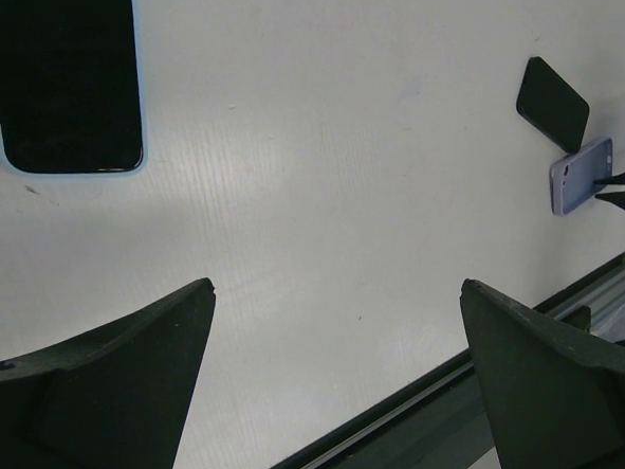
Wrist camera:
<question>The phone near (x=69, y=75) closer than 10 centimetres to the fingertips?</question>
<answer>nope</answer>
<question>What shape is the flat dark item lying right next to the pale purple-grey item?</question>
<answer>Rectangular with rounded corners</answer>
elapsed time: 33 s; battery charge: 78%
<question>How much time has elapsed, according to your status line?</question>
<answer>33 s</answer>
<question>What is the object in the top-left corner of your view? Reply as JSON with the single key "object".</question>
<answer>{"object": "dark-screened device with a light blue edge, like a phone or tablet"}</answer>
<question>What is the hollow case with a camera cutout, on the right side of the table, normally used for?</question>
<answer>Protecting a phone</answer>
